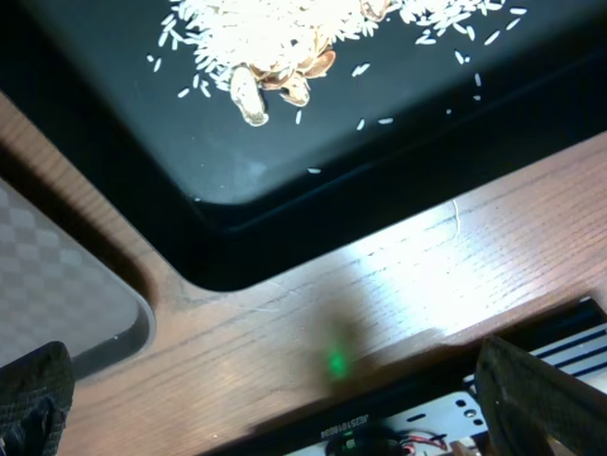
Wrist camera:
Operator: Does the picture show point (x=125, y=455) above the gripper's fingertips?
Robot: no
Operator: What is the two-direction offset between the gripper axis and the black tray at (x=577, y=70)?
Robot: 0.138 metres to the right, 0.059 metres up
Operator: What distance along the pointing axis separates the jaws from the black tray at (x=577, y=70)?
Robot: 0.122 metres
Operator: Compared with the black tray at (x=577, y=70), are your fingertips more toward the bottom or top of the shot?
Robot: bottom
